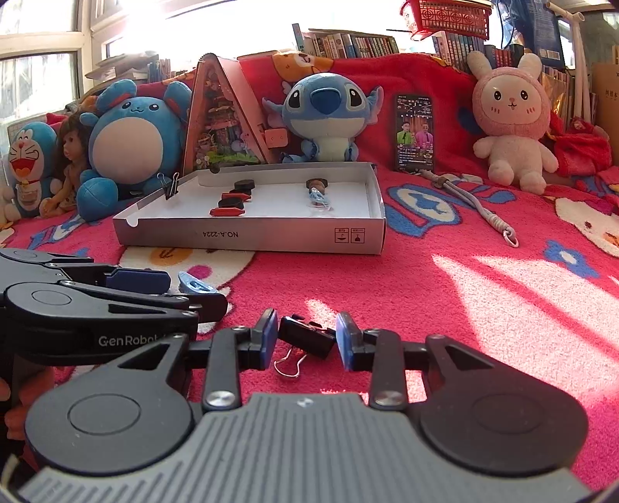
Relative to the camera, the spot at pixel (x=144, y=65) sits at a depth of 50.6 cm.
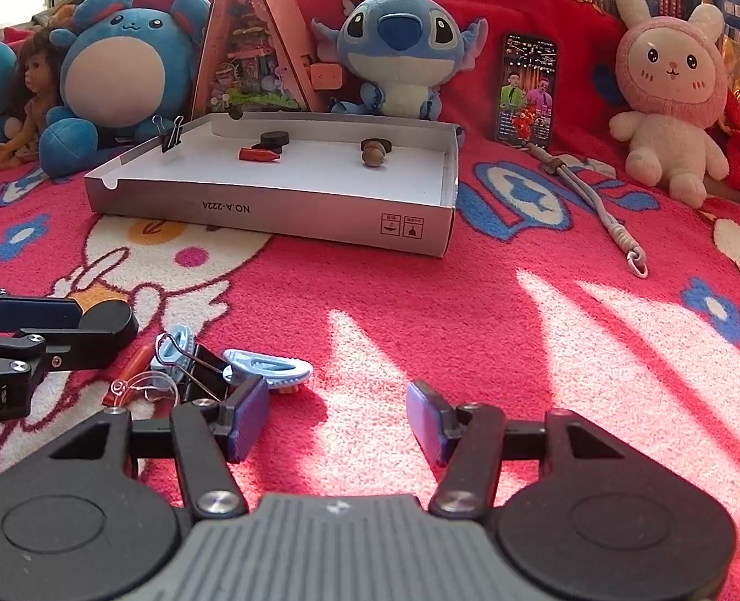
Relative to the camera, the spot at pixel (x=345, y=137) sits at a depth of 43.7 cm.
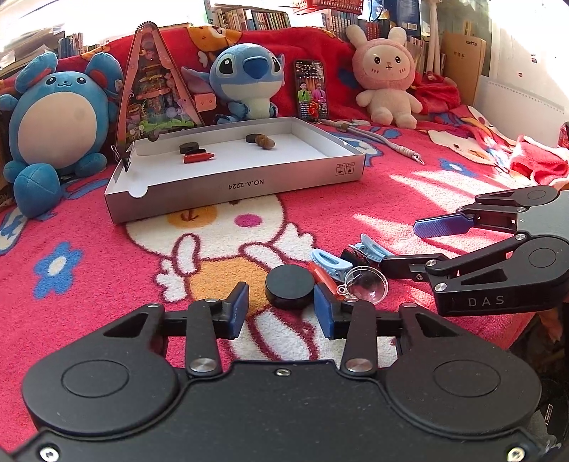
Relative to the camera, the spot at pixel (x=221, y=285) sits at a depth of 18.0 cm.
